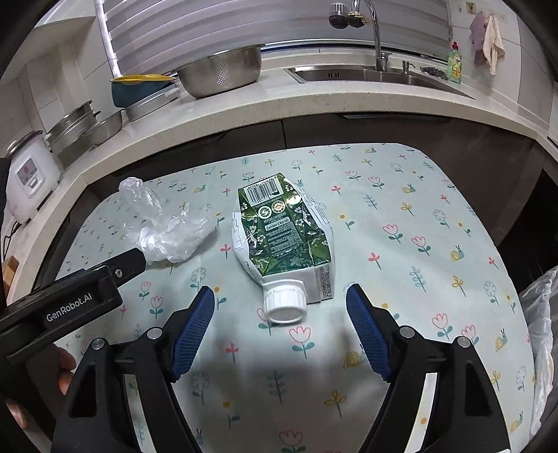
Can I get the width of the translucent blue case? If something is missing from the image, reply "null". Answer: null
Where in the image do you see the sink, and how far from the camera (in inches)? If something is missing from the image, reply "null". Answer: x=377, y=75, 24.7 in
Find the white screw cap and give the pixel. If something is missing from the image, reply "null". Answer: x=284, y=305
